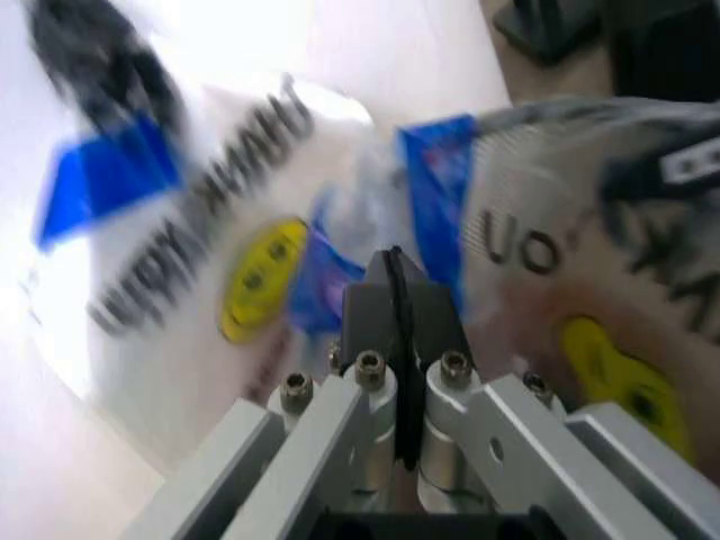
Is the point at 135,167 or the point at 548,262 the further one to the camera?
the point at 135,167

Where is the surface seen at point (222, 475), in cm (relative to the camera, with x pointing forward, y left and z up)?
(6.6, 2.4, -2.7)

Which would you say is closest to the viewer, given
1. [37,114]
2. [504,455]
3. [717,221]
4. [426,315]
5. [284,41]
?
[504,455]

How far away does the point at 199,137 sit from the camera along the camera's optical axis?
13.42 inches

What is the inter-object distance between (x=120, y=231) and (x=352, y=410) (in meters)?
0.316

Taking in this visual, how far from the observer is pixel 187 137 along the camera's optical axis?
33.7cm

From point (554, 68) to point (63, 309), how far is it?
1.149 m

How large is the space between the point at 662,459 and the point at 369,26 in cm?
50.2

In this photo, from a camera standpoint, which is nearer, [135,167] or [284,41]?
[135,167]

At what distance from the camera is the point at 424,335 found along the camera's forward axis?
0.341ft

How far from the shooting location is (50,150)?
30.8cm

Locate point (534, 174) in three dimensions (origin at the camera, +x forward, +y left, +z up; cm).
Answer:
(20.7, -10.2, 4.2)

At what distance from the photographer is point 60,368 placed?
0.936 feet

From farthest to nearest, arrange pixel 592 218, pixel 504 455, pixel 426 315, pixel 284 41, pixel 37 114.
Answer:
pixel 284 41, pixel 37 114, pixel 592 218, pixel 426 315, pixel 504 455

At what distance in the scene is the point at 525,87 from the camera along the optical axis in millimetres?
1052

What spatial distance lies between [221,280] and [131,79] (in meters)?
0.153

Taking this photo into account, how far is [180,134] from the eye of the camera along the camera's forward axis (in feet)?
1.097

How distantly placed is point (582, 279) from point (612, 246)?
2.4cm

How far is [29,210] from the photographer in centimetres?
30.4

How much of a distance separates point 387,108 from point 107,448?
1.451ft

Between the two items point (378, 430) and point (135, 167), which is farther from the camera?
point (135, 167)

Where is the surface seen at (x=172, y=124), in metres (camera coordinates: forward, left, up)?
(0.329, 0.166, 0.101)

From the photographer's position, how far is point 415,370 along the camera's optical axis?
0.097 m
